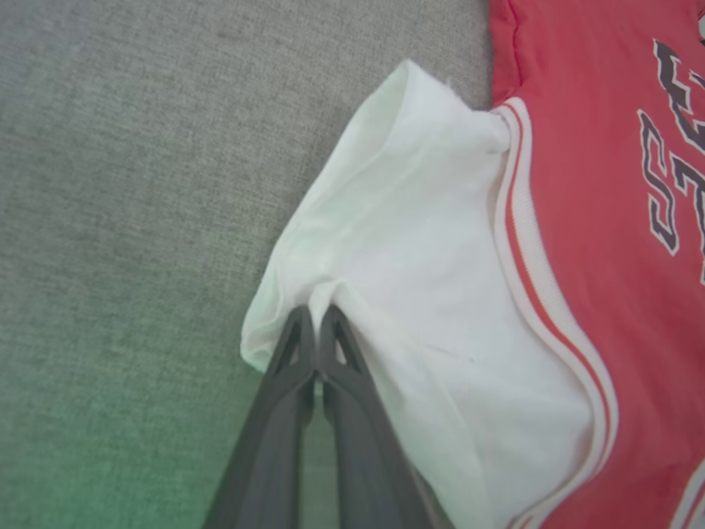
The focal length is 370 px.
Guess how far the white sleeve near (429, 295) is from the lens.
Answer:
4.5 in
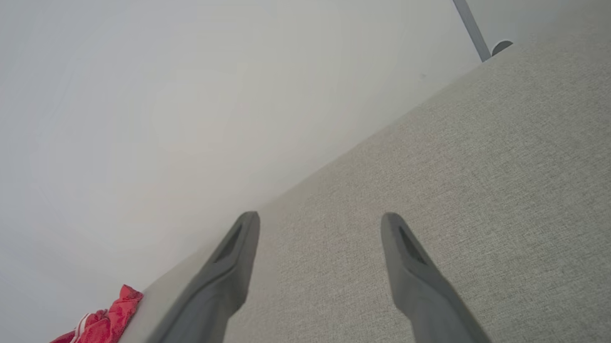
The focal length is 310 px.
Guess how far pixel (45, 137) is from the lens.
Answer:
27.9 in
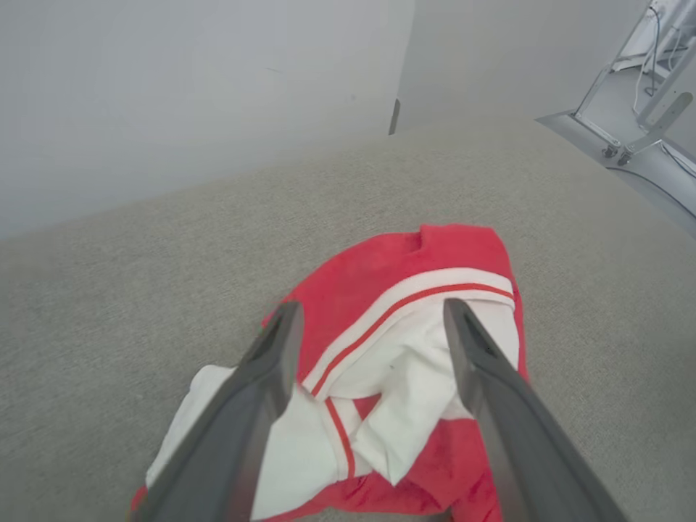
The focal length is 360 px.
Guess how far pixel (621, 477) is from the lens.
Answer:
9.8 in
